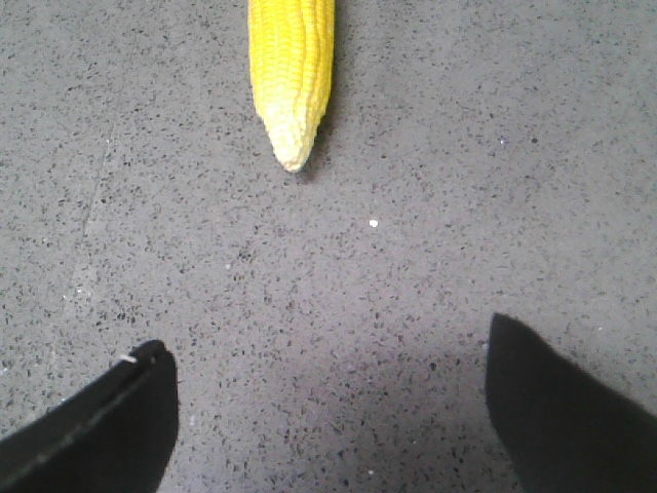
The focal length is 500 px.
### Let me know the depth of the spot at pixel (x=457, y=228). I need it in centimeters. Digits only.
26

### Let me know the depth of the spot at pixel (x=335, y=273). I need it in centimeters. Digits only.
25

### Let me know the depth of the spot at pixel (x=21, y=34). I need it in centimeters. Digits only.
33

### Let me know the depth of the spot at pixel (x=566, y=248). I need it in centimeters. Digits only.
25

### Let me know the depth of the spot at pixel (x=356, y=23). I need it in centimeters. Digits only.
32

### Let me know the depth of the spot at pixel (x=606, y=364). I need it in centimeters. Digits only.
23

### 70 cm: is the spot at pixel (x=325, y=214) farther than that from the camera? Yes or no?
no

